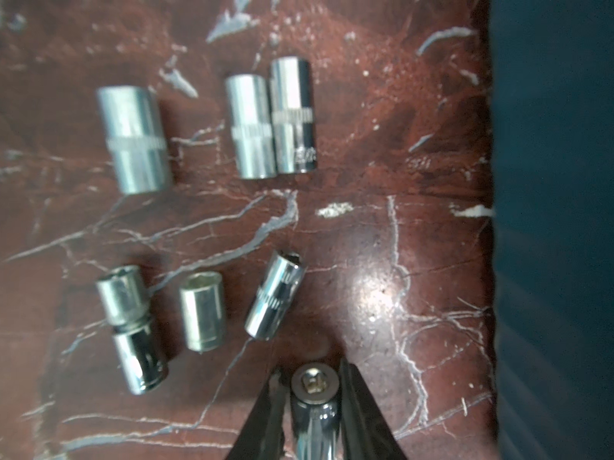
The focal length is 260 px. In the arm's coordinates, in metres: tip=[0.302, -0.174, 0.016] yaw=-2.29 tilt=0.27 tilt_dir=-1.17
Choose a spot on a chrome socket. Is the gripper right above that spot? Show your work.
Chrome socket: at (311, 386)
Where the gripper would land: (313, 375)
Gap right in the picture ≈ -0.001 m
Gap up in the picture ≈ 0.000 m
Picture right, in the arm's axes = (cos(yaw), sin(yaw)) = (cos(-2.29), sin(-2.29)) = (-0.659, -0.752)
Picture up, in the arm's axes = (-sin(yaw), cos(yaw)) = (0.752, -0.659)
Move = gap right × picture right + gap up × picture up = -0.001 × (-0.659, -0.752) + 0.000 × (0.752, -0.659) = (0.001, 0.001) m
Target = tip + move = (0.302, -0.174) + (0.001, 0.001) = (0.303, -0.173) m
Distance to move = √(0.001² + 0.001²) = 0.001 m
Lined up (within 0.02 m)? 0.001 < 0.02, so yes
